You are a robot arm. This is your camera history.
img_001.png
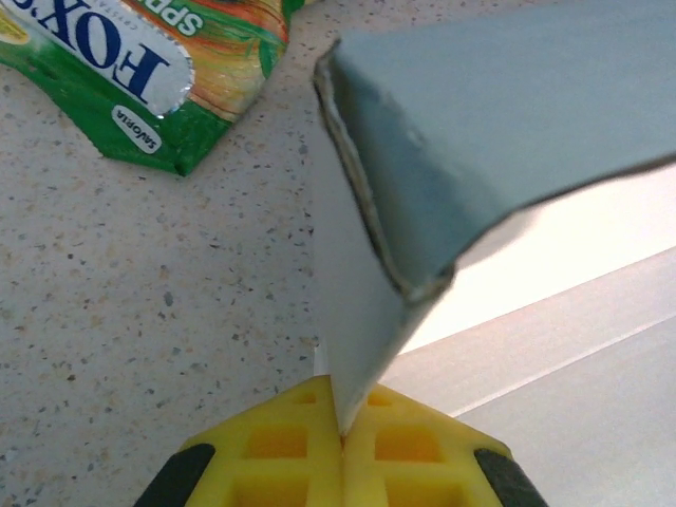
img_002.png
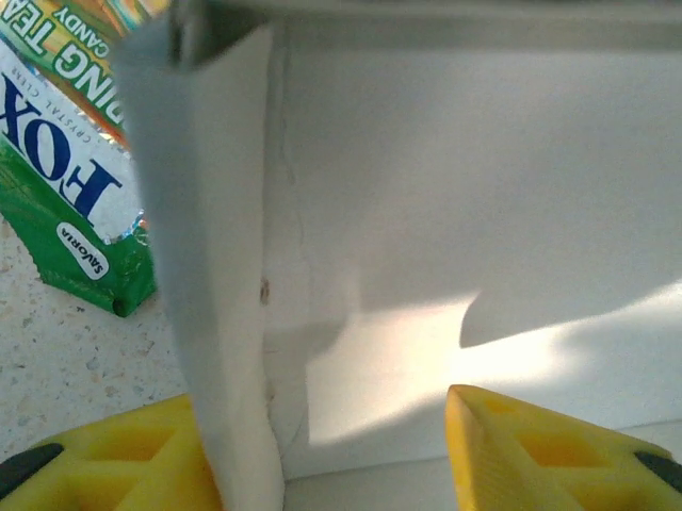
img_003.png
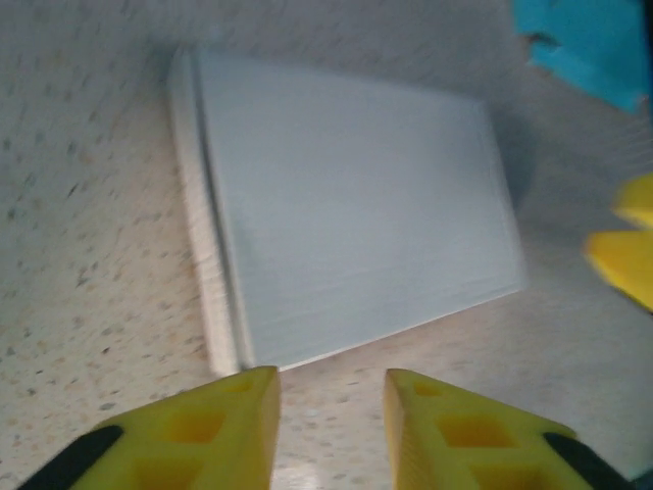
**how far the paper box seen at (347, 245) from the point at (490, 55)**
27.1 centimetres

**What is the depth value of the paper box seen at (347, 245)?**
17.8 centimetres

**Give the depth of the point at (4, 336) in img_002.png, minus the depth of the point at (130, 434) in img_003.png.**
7.8 centimetres

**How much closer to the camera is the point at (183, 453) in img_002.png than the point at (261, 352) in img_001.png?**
9.2 centimetres

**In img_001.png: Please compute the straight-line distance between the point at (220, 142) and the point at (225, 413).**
11.2 centimetres

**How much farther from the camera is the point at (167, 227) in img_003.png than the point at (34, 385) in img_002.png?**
3.3 centimetres

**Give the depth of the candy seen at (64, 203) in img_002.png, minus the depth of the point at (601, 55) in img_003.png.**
-30.1 centimetres

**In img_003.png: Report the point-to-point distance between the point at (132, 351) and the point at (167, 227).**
5.2 centimetres

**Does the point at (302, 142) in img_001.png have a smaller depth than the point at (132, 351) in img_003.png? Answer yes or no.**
no

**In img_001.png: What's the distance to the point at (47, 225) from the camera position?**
15.9 centimetres

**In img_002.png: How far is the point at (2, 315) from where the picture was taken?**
14.2 centimetres

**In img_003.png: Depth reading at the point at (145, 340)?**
15.6 centimetres

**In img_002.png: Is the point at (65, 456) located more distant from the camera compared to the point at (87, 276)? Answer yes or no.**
no

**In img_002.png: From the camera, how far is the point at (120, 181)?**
13.9 centimetres

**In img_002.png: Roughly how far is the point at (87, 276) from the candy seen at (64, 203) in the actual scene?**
2.7 centimetres

